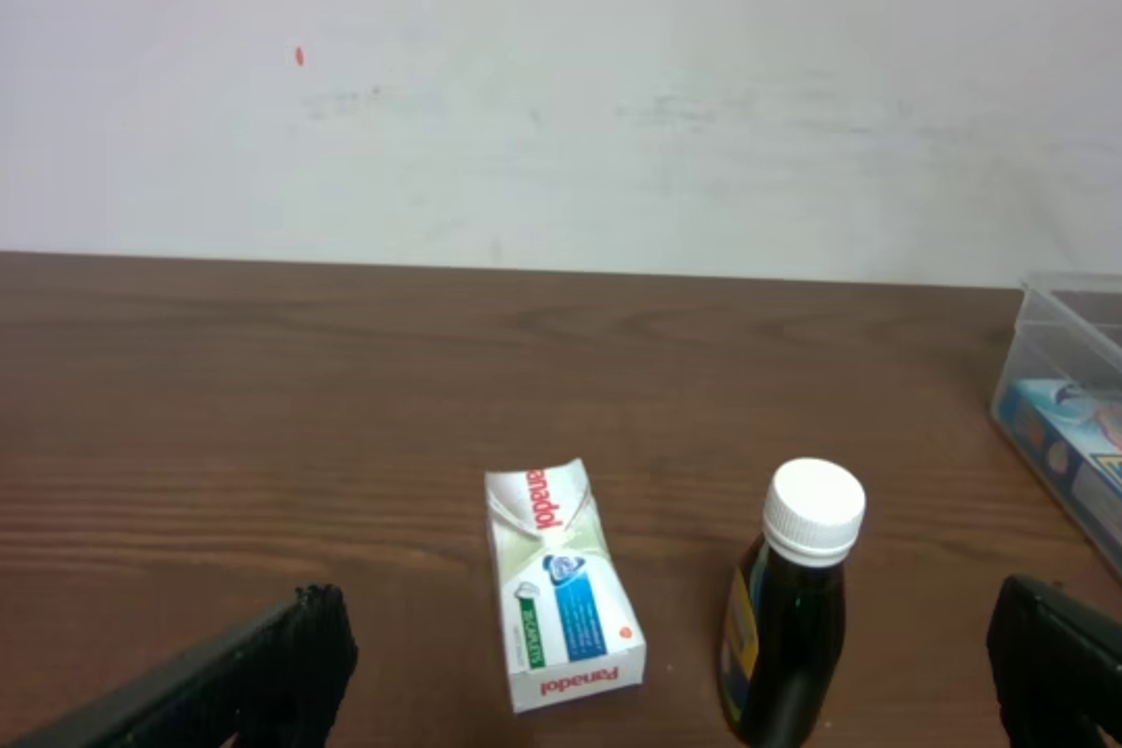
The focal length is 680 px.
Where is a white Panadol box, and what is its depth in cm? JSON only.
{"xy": [574, 645], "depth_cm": 24.7}
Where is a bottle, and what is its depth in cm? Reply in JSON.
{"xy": [782, 643], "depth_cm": 22.1}
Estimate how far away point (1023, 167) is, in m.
0.590
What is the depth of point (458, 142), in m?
0.545
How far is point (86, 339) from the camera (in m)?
0.462
